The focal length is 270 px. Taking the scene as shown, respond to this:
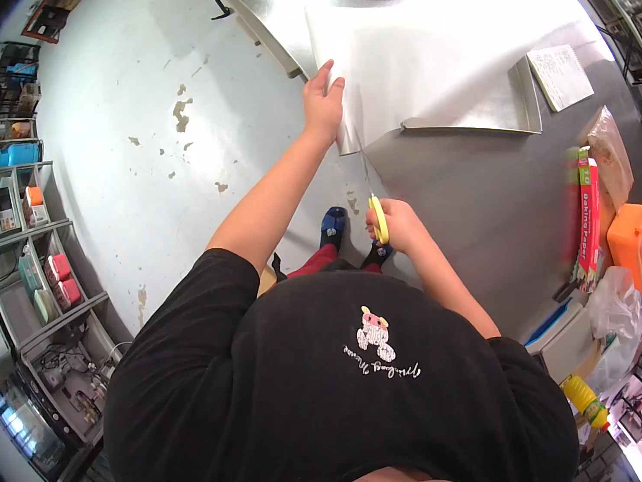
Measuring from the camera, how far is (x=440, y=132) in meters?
0.43

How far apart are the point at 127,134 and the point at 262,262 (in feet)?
6.07

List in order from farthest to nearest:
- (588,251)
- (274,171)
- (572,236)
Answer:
(572,236)
(588,251)
(274,171)

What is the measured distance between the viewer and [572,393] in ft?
1.57

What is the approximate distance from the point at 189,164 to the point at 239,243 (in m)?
1.30

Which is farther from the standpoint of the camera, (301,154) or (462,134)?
(462,134)

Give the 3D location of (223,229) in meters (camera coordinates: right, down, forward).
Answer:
(-0.122, -0.015, 0.316)

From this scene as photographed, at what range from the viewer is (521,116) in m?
0.40

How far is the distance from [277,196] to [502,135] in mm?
465

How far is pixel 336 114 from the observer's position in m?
0.36

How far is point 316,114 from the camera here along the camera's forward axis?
0.36 meters

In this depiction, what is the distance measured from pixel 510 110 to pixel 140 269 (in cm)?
202.9

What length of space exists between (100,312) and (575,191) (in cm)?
300.8

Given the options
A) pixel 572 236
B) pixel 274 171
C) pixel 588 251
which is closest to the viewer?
pixel 274 171

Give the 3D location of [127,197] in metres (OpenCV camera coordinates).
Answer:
(-1.313, -0.305, 1.420)

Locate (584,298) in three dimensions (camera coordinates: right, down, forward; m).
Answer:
(0.724, 0.153, 0.442)

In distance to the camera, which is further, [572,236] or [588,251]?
[572,236]

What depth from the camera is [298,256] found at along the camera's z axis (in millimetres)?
1348

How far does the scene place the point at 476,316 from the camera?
12.61 inches

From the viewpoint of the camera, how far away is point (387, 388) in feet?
0.57

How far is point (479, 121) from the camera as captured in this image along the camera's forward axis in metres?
0.42

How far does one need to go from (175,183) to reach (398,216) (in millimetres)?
1424
